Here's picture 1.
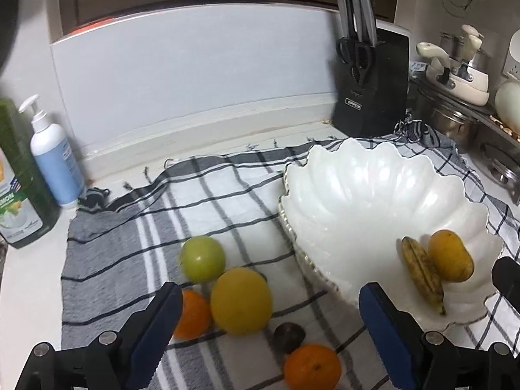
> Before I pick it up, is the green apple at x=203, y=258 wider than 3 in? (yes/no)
No
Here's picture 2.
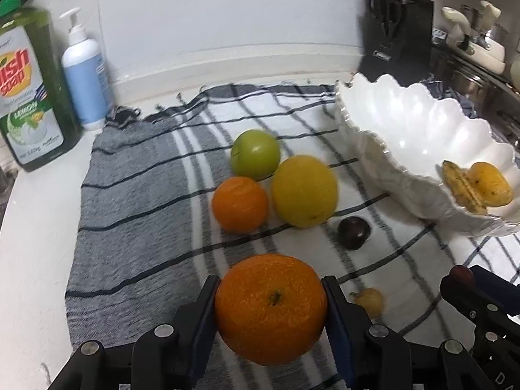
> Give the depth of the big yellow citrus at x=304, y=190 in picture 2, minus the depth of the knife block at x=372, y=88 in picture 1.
-9 in
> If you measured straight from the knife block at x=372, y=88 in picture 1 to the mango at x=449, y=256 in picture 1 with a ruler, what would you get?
13 in
